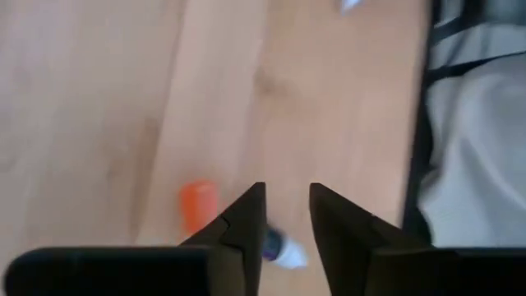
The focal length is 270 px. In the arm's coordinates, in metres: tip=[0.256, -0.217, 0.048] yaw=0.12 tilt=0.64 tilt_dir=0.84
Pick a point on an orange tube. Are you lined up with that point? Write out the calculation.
Orange tube: at (197, 205)
Where the gripper would land if lowered vertically: (235, 187)
Error right in the picture ≈ -0.024 m
Error up in the picture ≈ -0.008 m
Picture right, in the arm's axes = (cos(yaw), sin(yaw)) = (cos(0.12), sin(0.12)) = (0.993, 0.120)
Picture up, in the arm's axes = (-sin(yaw), cos(yaw)) = (-0.120, 0.993)
Move = error right * picture right + error up * picture up = -0.024 * (0.993, 0.120) + (-0.008) * (-0.120, 0.993) = (-0.023, -0.011) m
New position = tip + move = (0.256, -0.217) + (-0.023, -0.011) = (0.233, -0.228) m
Length of the move = sqrt((-0.023)^2 + (-0.011)^2) = 0.025 m
Lined up (within 0.02 m)? 0.025 >= 0.02, so no
